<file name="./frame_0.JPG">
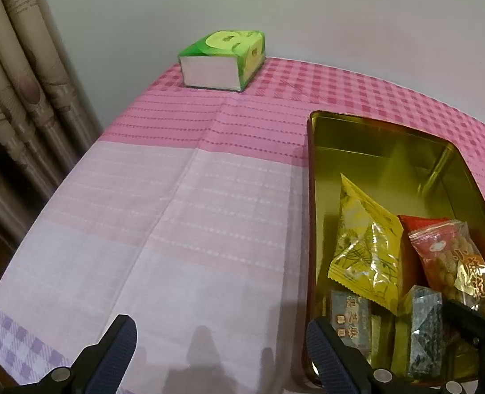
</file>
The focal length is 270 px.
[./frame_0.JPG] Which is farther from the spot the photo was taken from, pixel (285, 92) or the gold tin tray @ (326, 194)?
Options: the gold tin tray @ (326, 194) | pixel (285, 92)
pixel (285, 92)
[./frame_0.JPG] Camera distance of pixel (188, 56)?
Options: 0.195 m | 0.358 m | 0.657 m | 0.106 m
0.358 m
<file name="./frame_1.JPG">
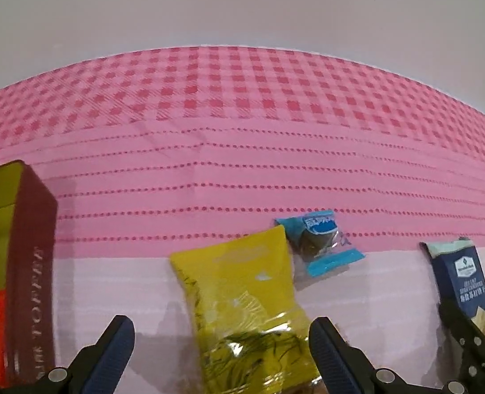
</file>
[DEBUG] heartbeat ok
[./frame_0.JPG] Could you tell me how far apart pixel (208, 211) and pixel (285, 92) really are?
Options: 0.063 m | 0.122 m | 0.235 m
0.235 m
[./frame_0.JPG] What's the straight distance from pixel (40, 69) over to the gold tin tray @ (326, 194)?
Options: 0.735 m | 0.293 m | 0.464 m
0.735 m
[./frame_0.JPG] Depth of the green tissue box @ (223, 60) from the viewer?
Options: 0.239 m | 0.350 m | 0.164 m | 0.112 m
0.350 m
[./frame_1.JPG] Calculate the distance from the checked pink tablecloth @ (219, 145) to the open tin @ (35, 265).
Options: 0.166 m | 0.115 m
0.166 m
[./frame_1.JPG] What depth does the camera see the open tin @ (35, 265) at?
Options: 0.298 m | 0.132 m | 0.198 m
0.132 m
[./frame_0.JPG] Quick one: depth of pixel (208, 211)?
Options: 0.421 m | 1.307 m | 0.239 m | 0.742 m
0.239 m
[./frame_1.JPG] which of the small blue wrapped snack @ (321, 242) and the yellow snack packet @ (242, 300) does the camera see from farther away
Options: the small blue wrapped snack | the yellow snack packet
the small blue wrapped snack
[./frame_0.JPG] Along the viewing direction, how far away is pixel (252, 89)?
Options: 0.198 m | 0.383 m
0.383 m
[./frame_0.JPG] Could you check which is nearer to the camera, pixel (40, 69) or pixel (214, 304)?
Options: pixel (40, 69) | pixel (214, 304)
pixel (214, 304)
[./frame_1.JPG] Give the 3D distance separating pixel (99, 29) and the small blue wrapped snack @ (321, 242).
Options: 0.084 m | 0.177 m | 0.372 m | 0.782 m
0.372 m
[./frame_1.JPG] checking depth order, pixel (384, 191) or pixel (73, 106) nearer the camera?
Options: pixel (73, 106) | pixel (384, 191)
pixel (384, 191)
